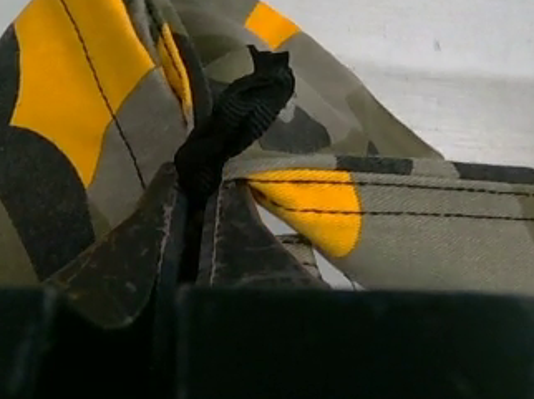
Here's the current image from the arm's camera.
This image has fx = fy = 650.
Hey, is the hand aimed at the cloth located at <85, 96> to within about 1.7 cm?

no

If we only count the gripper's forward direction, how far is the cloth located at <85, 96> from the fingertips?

around 33 mm

